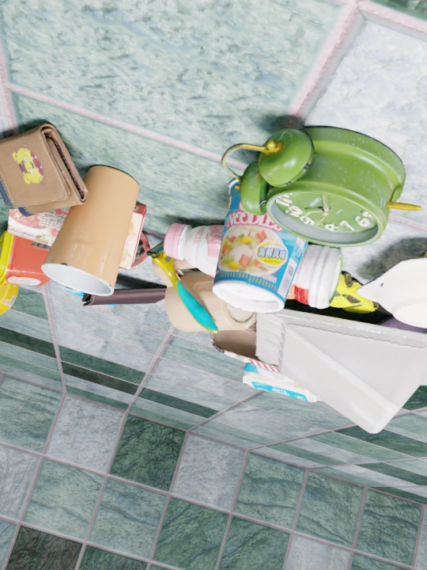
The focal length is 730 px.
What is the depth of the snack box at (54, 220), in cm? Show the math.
Edges: (6, 230), (142, 230)
True span parallel to the image plane ≈ 15.7 cm
Span in pixels = 142 - 6 = 136 px
Distance = focal length · true span / span in pixels = 730 · 15.7 / 136 = 84.3 cm
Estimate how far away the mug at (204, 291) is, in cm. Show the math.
Edges: (153, 259), (237, 330)
True span parallel to the image plane ≈ 14.4 cm
Span in pixels = √((237 - 153)² + (330 - 259)²) = 110 px
Distance = focal length · true span / span in pixels = 730 · 14.4 / 110 = 95.6 cm
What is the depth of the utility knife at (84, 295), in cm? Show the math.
Edges: (63, 290), (119, 304)
True span parallel to the image plane ≈ 9.3 cm
Span in pixels = √((119 - 63)² + (304 - 290)²) = 58 px
Distance = focal length · true span / span in pixels = 730 · 9.3 / 58 = 117.1 cm
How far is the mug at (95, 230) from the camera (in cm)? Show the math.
Edges: (115, 168), (73, 288)
True span parallel to the image plane ≈ 13.5 cm
Span in pixels = √((115 - 73)² + (288 - 168)²) = 127 px
Distance = focal length · true span / span in pixels = 730 · 13.5 / 127 = 77.6 cm
